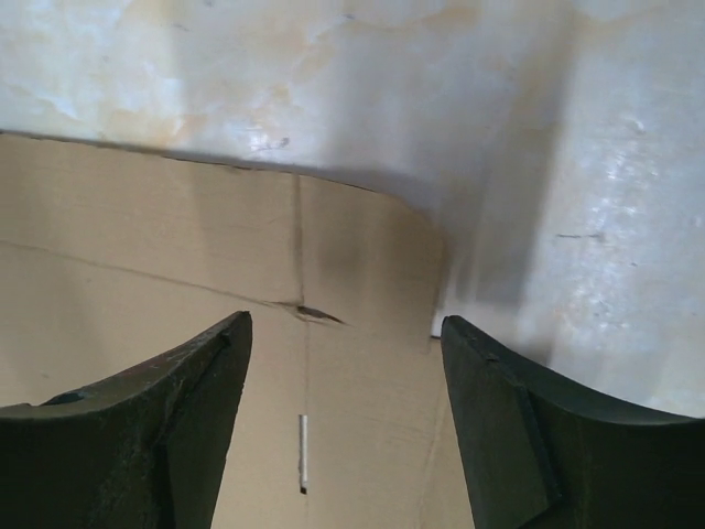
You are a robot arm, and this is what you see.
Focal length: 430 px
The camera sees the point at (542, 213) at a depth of 0.140 m.
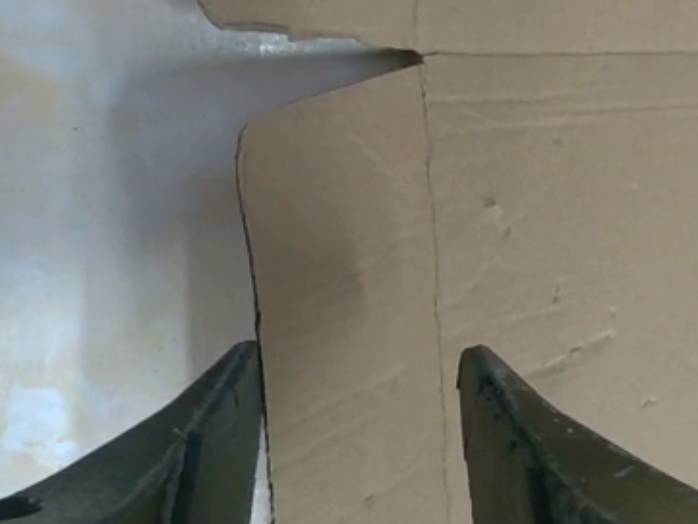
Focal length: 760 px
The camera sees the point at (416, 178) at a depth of 0.175 m.
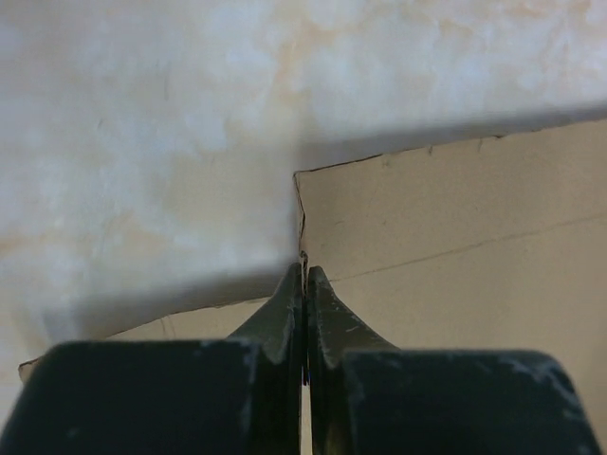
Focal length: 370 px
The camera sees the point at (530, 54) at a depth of 0.185 m.
